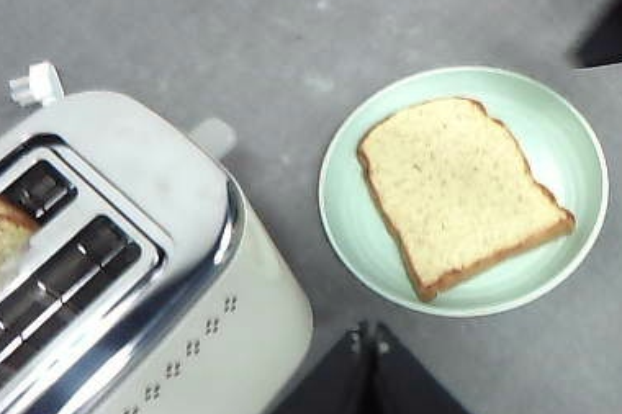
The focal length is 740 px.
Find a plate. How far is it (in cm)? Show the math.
Location: (555, 135)
Endpoints: (320, 191), (608, 191)
Span in the image = 608 − 320 = 288 px
Actual span ≈ 19.4 cm
Distance from the camera = focal length × actual span / span in the image = 740 × 19.4 / 288 = 49.8 cm
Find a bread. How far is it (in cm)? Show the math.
Location: (460, 200)
Endpoints: (385, 219), (522, 153)
Span in the image = √((522 − 385)² + (219 − 153)²) = 152 px
Actual span ≈ 10.6 cm
Distance from the camera = focal length × actual span / span in the image = 740 × 10.6 / 152 = 51.6 cm
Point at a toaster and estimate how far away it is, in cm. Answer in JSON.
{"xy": [148, 326], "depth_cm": 33.2}
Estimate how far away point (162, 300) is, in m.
0.336
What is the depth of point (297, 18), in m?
0.643
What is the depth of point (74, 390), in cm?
32.2
